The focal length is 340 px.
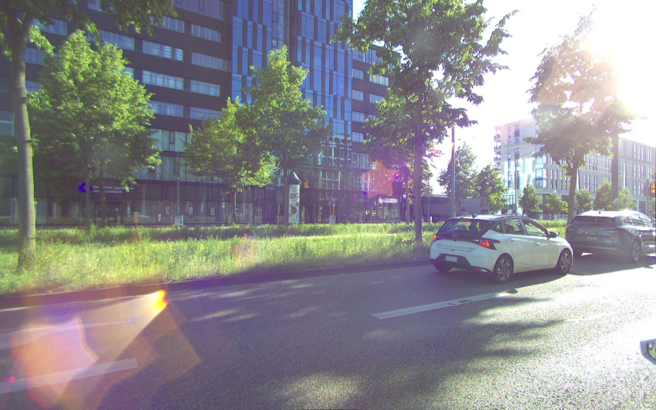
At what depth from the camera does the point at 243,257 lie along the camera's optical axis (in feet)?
25.2

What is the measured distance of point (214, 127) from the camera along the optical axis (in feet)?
105

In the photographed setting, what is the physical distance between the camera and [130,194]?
38.2 metres

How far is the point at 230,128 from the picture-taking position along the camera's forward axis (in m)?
30.2

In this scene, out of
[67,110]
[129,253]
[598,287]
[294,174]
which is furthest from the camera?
[294,174]

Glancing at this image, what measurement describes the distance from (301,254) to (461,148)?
42506mm

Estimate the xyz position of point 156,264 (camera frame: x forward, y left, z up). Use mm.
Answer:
(6906, 3577, -1123)

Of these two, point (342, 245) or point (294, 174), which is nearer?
point (342, 245)

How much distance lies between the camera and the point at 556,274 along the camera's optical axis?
8034 millimetres

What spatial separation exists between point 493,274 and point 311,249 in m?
4.18

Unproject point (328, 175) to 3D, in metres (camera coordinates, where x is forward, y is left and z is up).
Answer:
(57.20, 0.37, 5.19)

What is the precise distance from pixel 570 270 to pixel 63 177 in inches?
1174

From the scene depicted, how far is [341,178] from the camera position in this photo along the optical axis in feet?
176

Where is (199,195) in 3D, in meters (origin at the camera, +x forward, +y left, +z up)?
(42.19, 16.39, 1.42)

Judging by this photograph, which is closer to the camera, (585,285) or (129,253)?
(585,285)

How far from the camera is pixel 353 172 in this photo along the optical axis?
58812mm

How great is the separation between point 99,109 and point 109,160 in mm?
10629

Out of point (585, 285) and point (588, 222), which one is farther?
point (588, 222)

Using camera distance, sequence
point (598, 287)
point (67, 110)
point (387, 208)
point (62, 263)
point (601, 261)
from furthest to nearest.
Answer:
point (387, 208)
point (67, 110)
point (601, 261)
point (598, 287)
point (62, 263)

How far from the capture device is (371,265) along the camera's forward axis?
8569mm

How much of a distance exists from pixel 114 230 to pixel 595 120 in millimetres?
21421

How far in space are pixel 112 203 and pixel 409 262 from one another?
1655 inches

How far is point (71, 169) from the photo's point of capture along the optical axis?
74.4ft
